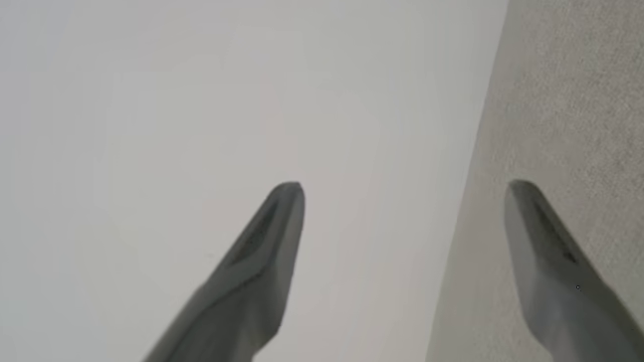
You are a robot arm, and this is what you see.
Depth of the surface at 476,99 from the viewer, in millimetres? 588 millimetres
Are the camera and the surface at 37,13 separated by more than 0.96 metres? Nope
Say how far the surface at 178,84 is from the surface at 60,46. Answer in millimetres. 131 millimetres
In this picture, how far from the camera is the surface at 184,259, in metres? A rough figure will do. 0.73 metres
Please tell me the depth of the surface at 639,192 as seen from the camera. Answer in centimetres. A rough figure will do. 18 centimetres
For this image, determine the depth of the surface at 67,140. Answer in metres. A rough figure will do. 0.64 metres
